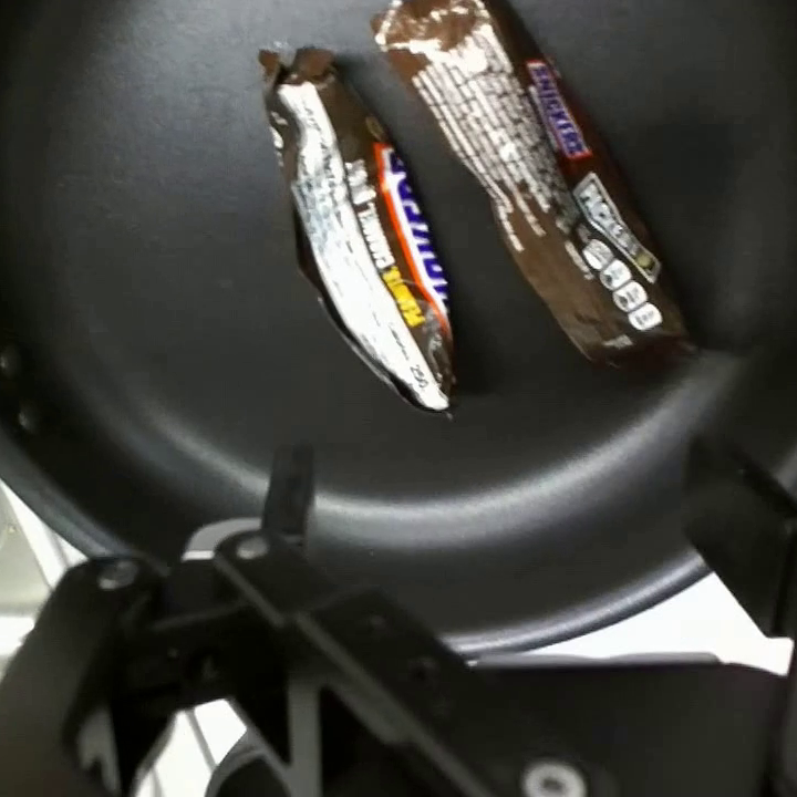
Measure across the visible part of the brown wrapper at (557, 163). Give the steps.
Actual size ≈ 3.8 cm
Edge pixels: (493, 204), (597, 138)
Size in the image = √((597 − 493)² + (204 − 138)²) = 123 px
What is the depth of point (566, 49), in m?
0.23
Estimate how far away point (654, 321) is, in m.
0.24
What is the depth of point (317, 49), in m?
0.23
